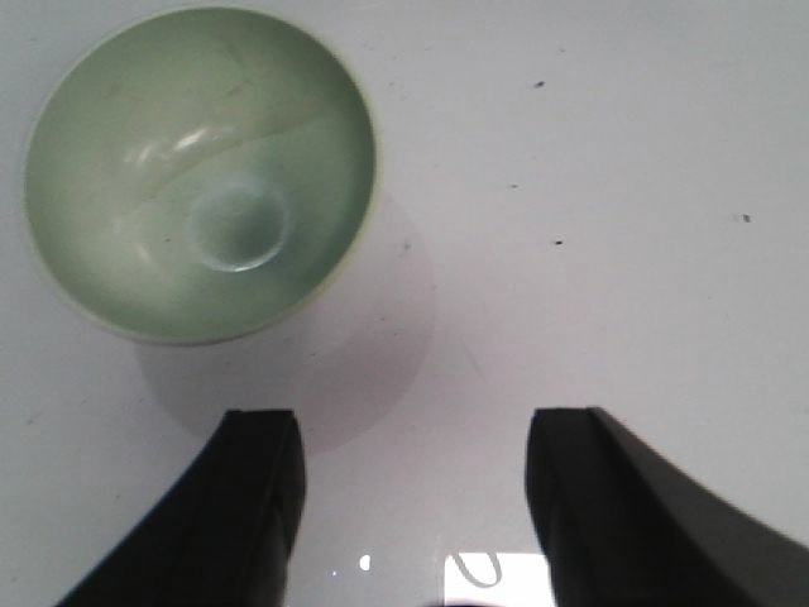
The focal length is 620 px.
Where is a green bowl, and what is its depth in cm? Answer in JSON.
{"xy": [200, 163], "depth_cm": 29.9}
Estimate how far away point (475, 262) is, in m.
0.289
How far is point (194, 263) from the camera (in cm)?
28.7
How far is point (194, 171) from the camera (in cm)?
29.7
